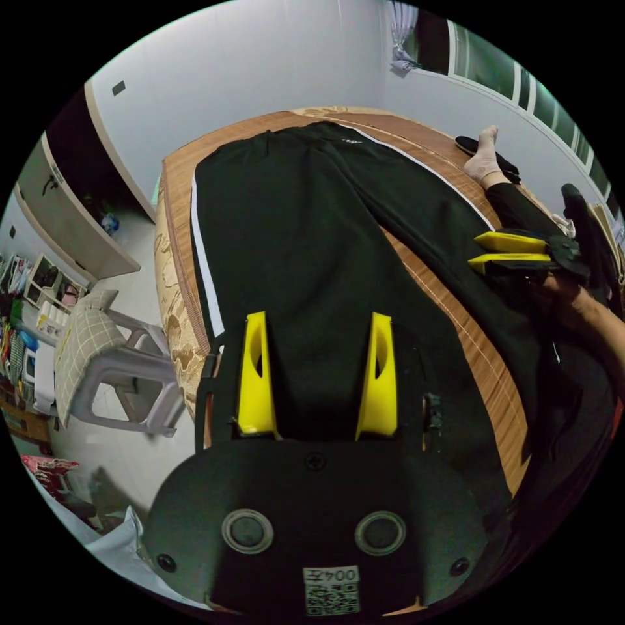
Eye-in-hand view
please estimate depth for the spot at 179,441
Report lengths in millimetres.
=> approximately 678 mm
I'd like to know which is nearer the camera: the spot at 205,270 or the spot at 400,171.
=> the spot at 205,270
The spot at 318,295 vs the spot at 349,196, which is nearer the lens?
=> the spot at 318,295
